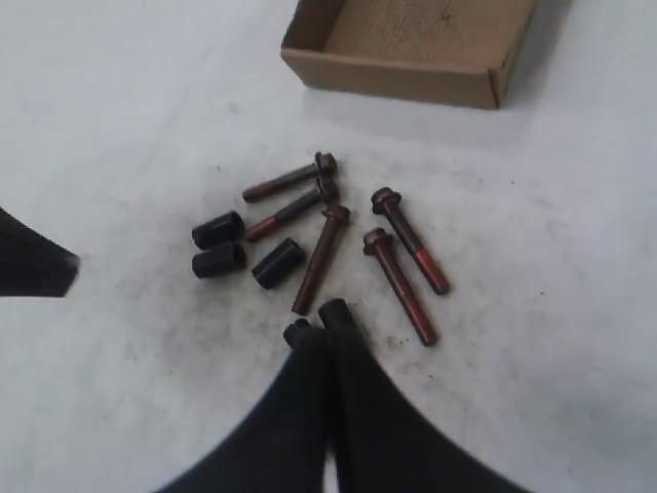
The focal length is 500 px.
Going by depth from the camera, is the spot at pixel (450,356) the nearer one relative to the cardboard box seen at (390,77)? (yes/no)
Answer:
yes
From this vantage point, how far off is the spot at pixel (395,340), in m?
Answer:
0.290 meters
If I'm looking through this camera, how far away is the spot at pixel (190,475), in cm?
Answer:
6.3 centimeters
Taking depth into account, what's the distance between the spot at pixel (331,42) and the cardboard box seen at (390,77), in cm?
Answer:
9.0 centimeters
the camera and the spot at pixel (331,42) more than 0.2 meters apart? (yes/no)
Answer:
yes
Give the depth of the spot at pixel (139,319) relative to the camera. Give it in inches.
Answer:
14.6 inches
